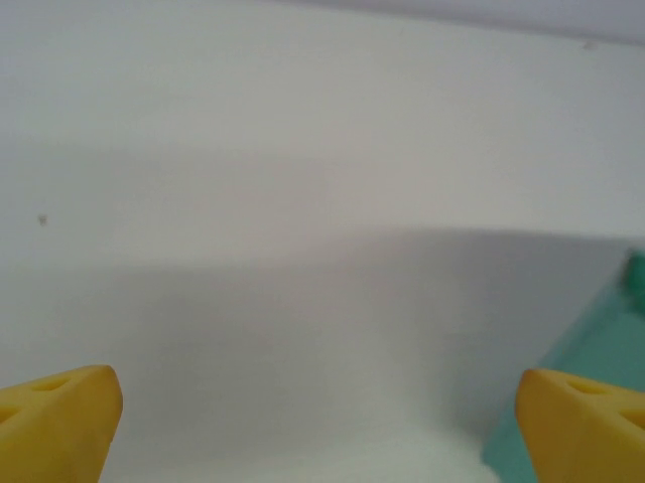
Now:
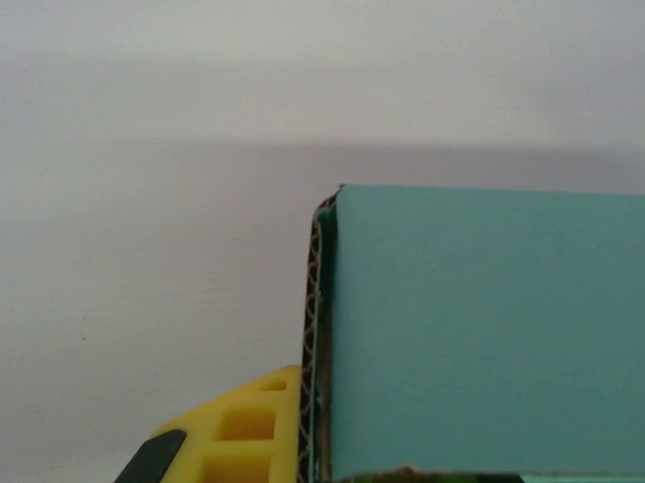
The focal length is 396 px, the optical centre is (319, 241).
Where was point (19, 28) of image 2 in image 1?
[173, 90]
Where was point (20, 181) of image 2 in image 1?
[185, 188]
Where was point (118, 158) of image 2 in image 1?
[248, 176]
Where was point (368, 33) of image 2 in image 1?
[409, 99]
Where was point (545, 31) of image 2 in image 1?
[535, 101]
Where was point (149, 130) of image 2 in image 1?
[267, 158]
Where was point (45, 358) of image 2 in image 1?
[217, 303]
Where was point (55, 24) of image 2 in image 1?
[196, 88]
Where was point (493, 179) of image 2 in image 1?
[509, 200]
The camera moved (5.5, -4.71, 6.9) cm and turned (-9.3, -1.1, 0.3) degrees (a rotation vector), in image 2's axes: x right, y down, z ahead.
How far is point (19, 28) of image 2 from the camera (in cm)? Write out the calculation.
In image 1: (173, 90)
Lens distortion: small
With the camera's turn undone = (173, 90) rotated by (9.3, 1.1, -0.3) degrees = (169, 13)
Disparity in x = 169 − 19 = 150 px
Pixels from centre = 169 − 319 = -150 px
Depth = (focal length × move right − pixels from centre × move ahead) / disparity = (396 × 5.5 − (-150) × 6.9) / 150 = (2178 − (-1035)) / 150 = 3213 / 150 = 21.4 cm
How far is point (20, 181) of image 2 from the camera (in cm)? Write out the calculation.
In image 1: (185, 188)
Lens distortion: small
With the camera's turn undone = (185, 188) rotated by (9.3, 1.1, -0.3) degrees = (188, 122)
Disparity in x = 188 − 20 = 168 px
Pixels from centre = 188 − 319 = -131 px
Depth = (focal length × move right − pixels from centre × move ahead) / disparity = (396 × 5.5 − (-131) × 6.9) / 168 = (2178 − (-903.9)) / 168 = 3081.9 / 168 = 18.3 cm
